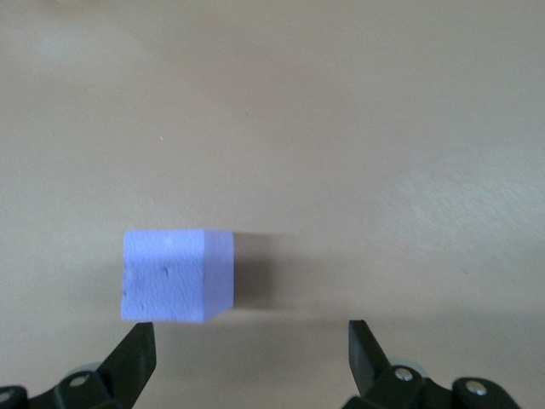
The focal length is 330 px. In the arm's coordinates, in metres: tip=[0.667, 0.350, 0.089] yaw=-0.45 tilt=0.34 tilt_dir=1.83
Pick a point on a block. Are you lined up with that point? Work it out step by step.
Block: pixel (179, 280)
Going straight down, the gripper lands at: (286, 299)
Offset right in the image ≈ -0.059 m
Offset up in the image ≈ 0.018 m
Image right, in the arm's axes = (cos(yaw), sin(yaw)) = (cos(-0.45), sin(-0.45)) = (0.900, -0.435)
Image up, in the arm's axes = (-sin(yaw), cos(yaw)) = (0.435, 0.900)
Move = offset right · image right + offset up · image up = -0.059 · (0.900, -0.435) + 0.018 · (0.435, 0.900) = (-0.045, 0.042) m
Goal = tip + move = (0.667, 0.350) + (-0.045, 0.042) = (0.622, 0.392) m
Length of the move = √((-0.045)² + 0.042²) = 0.062 m
Lined up (within 0.02 m)? 0.062 ≥ 0.02, so no
